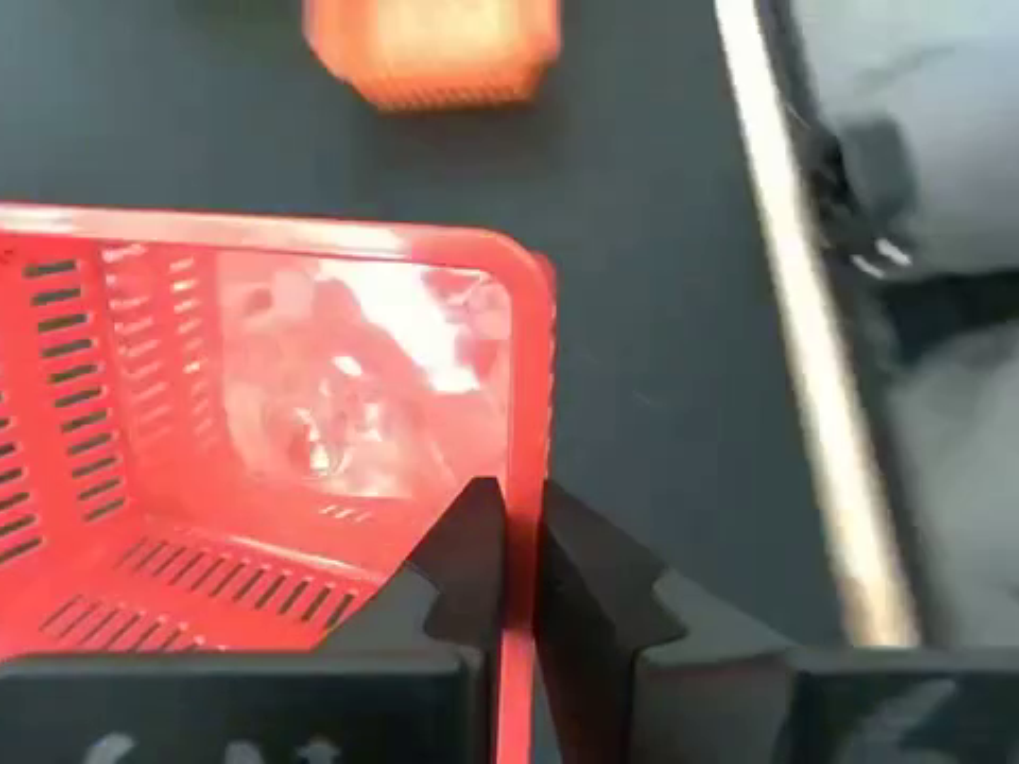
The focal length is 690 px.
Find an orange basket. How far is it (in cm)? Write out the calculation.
Position in the image: (429, 54)
Edges: (319, 55), (555, 55)
Apparent span = 555 − 319 = 236 px
Actual span ≈ 11.5 cm
Distance from the camera = focal length × actual span / apparent span = 690 × 11.5 / 236 = 33.6 cm
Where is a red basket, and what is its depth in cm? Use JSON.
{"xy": [194, 402], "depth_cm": 19.0}
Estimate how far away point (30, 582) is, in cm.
17.2
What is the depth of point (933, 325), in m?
0.351
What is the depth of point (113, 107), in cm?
38.2
